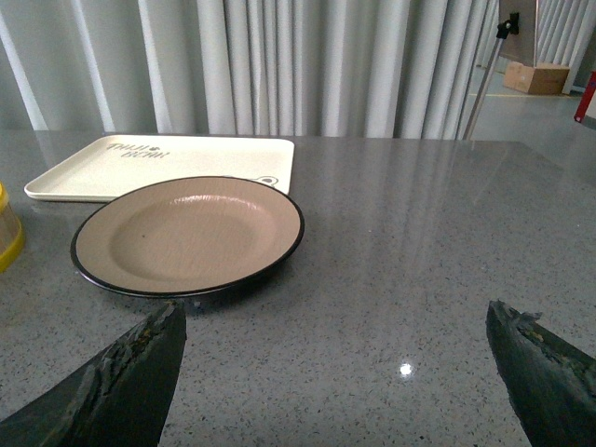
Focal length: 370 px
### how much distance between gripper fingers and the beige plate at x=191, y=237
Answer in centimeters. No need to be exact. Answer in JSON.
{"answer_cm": 34}

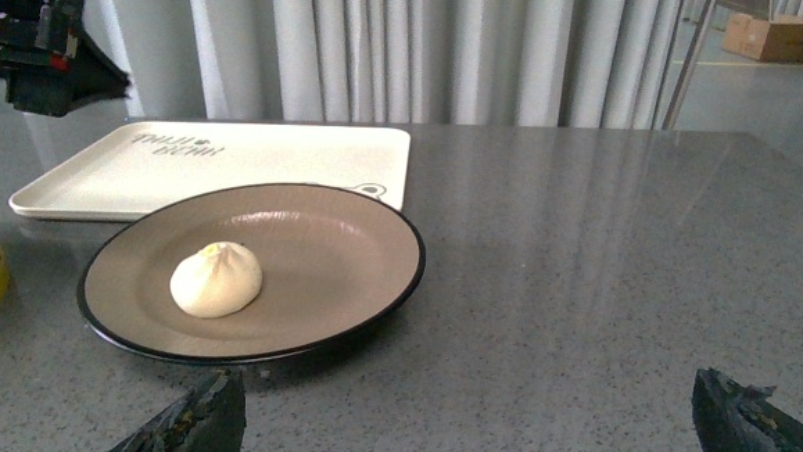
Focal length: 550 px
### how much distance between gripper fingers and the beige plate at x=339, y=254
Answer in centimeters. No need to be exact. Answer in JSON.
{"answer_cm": 33}

